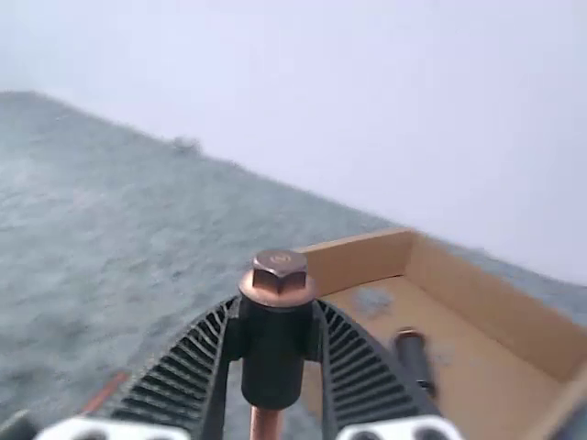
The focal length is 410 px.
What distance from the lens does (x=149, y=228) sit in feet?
1.06

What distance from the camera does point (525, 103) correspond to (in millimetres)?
350

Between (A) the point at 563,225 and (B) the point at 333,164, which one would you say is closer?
(A) the point at 563,225

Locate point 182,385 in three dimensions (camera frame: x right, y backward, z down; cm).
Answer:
(-2.5, -8.5, 3.4)

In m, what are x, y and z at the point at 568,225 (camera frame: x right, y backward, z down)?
(0.232, -0.364, 0.005)

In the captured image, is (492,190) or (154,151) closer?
(492,190)

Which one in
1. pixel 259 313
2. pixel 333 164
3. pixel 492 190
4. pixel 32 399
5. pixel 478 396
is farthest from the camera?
pixel 333 164

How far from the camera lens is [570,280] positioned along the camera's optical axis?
0.38 metres

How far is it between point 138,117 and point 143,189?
0.664ft

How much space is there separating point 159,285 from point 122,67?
0.38 m

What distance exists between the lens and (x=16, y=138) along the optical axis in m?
0.44

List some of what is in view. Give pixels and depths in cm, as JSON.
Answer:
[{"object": "black sleeve", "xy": [273, 362], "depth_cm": 11.0}, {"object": "box wall", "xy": [359, 257], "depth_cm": 28.6}]

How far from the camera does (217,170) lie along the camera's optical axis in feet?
1.54

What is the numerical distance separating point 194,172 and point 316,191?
0.443ft

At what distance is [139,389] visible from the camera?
3.27 inches

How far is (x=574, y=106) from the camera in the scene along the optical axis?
336 mm

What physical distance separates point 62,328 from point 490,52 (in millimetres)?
371

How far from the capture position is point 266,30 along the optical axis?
16.98 inches
